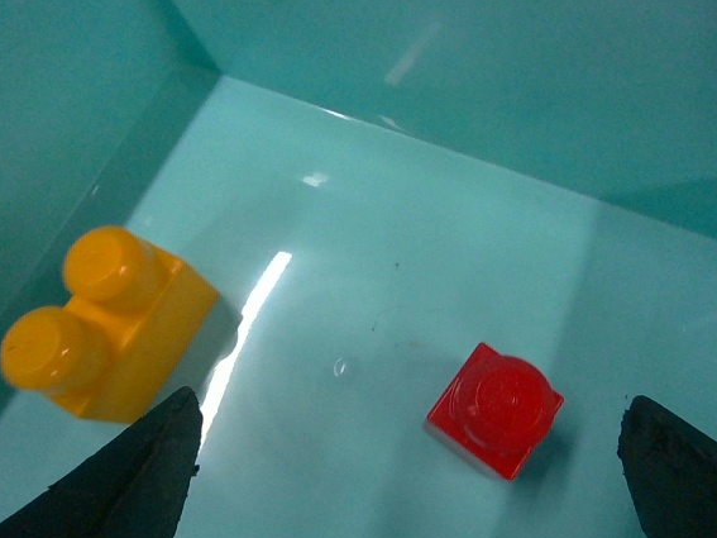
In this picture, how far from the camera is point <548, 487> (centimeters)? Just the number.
17.7
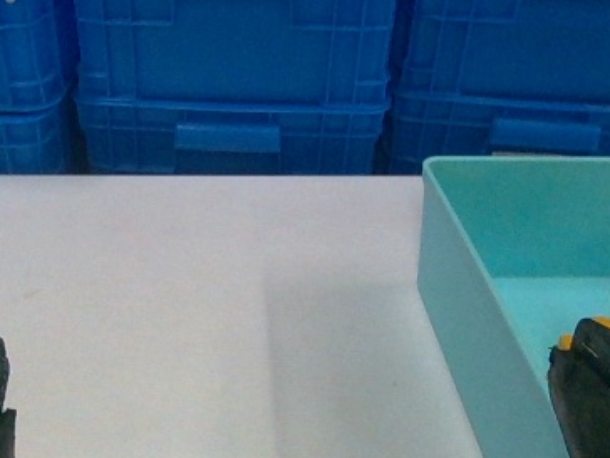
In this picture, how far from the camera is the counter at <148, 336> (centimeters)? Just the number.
45.3
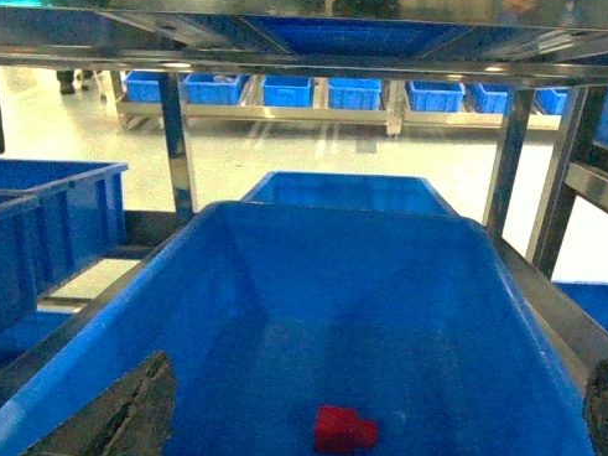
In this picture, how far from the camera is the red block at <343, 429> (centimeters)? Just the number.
44.6
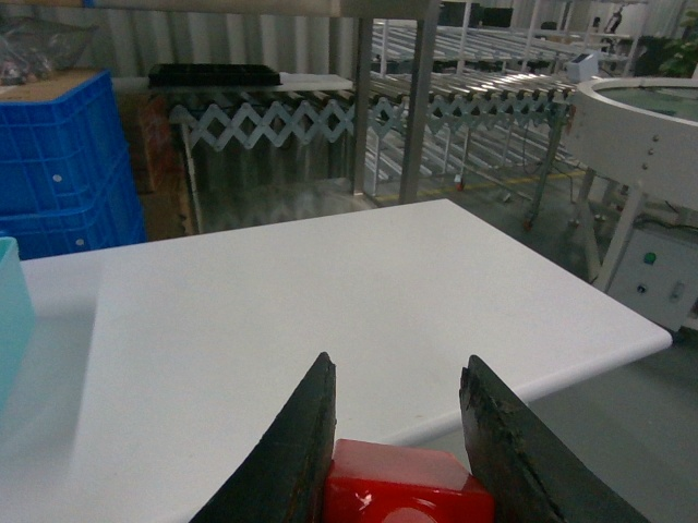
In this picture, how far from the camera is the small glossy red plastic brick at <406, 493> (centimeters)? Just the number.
7.4
